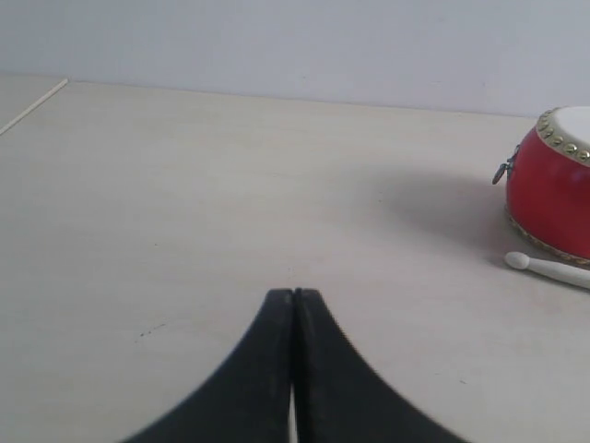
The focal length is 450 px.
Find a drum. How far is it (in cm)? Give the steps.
Position in the image: (553, 189)
Endpoints: (541, 114), (541, 244)
Apparent span = 244 - 114 = 130 px
Real span: about 11.8 cm
Depth = focal length * real span / apparent span = 450 * 11.8 / 130 = 40.8 cm
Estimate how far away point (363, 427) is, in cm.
6.1
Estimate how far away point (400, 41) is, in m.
0.629
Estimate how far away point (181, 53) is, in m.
0.660
